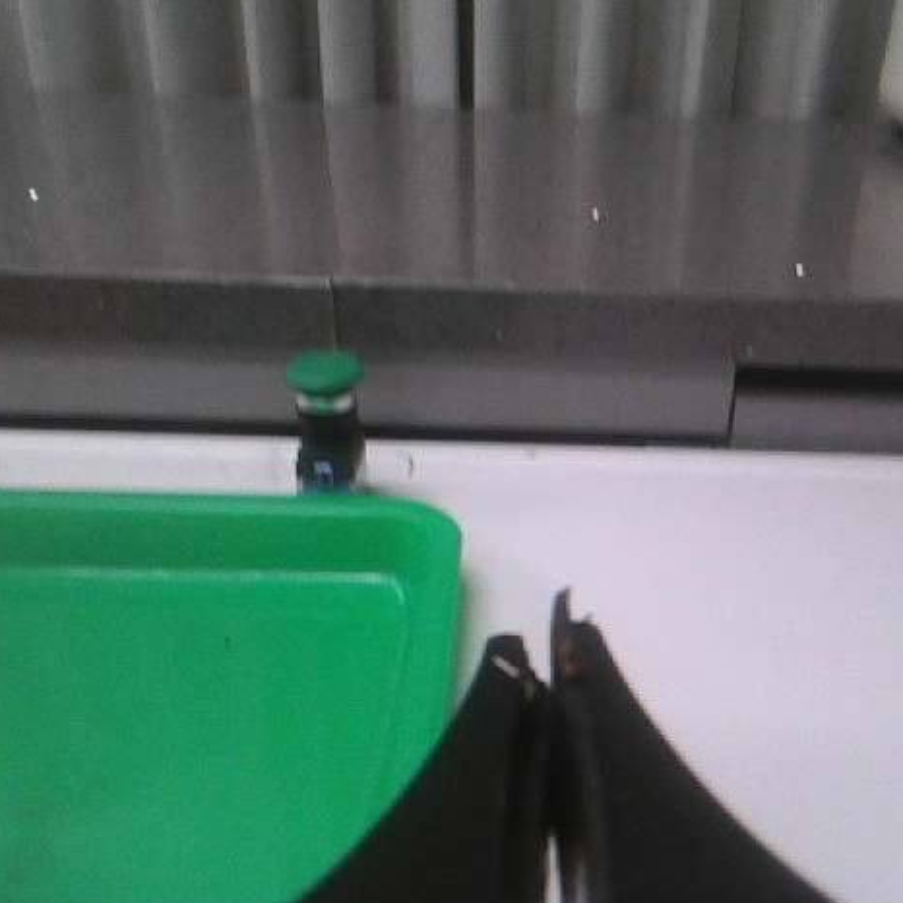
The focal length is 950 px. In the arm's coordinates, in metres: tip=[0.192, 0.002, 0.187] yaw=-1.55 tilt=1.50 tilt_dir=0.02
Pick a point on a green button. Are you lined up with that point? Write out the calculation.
Green button: at (316, 373)
Where the gripper would land, going straight down: below the picture
Error right in the picture ≈ -0.106 m
Error up in the picture ≈ 0.335 m
Picture right, in the arm's axes = (cos(yaw), sin(yaw)) = (cos(-1.55), sin(-1.55)) = (0.021, -1.000)
Picture up, in the arm's axes = (-sin(yaw), cos(yaw)) = (1.000, 0.021)
Move = error right × picture right + error up × picture up = -0.106 × (0.021, -1.000) + 0.335 × (1.000, 0.021) = (0.333, 0.113) m
New position = tip + move = (0.192, 0.002) + (0.333, 0.113) = (0.525, 0.115) m
Length of the move = √(0.333² + 0.113²) = 0.352 m
Lined up (within 0.02 m)? 0.352 ≥ 0.02, so no
